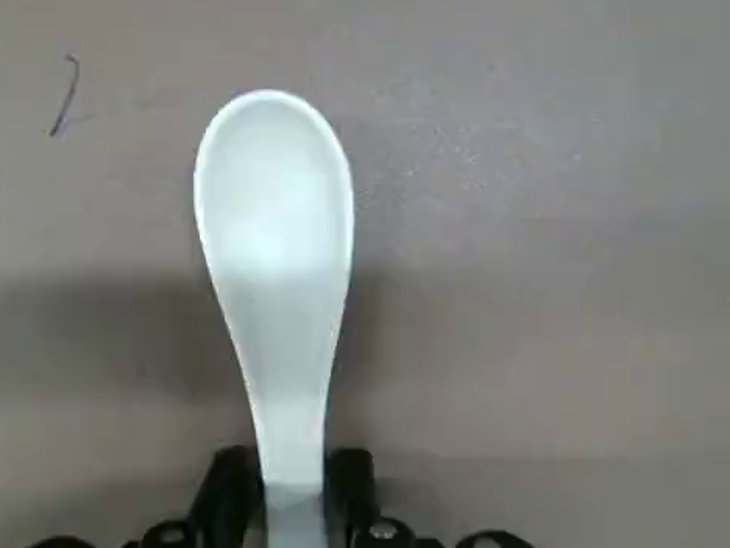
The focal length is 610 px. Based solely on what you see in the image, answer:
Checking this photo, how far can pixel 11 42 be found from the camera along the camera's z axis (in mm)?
143

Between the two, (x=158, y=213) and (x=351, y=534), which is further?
(x=158, y=213)

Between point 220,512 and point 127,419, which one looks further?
point 127,419

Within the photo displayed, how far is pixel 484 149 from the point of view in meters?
0.151

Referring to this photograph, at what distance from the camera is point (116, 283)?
0.148 m

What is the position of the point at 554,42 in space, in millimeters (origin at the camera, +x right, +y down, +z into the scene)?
(47, -57, 151)

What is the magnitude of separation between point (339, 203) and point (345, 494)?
64mm

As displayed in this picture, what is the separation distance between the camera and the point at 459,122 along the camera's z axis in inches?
5.93

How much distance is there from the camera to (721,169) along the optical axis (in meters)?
0.155

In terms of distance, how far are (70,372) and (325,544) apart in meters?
0.076

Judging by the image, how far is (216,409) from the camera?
0.151m

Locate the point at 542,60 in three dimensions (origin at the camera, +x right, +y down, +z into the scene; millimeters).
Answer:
(44, -53, 151)

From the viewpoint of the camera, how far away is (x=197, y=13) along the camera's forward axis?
0.476 feet

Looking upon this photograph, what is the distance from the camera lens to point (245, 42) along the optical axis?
0.146 metres

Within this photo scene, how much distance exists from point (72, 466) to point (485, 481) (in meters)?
0.106

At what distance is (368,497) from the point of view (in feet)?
0.412

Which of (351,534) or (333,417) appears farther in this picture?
(333,417)

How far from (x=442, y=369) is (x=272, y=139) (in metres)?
0.070

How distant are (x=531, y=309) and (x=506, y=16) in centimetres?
7.3

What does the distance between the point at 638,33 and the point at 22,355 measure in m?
0.174

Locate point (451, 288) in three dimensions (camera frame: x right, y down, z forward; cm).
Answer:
(2.1, 0.3, 15.3)
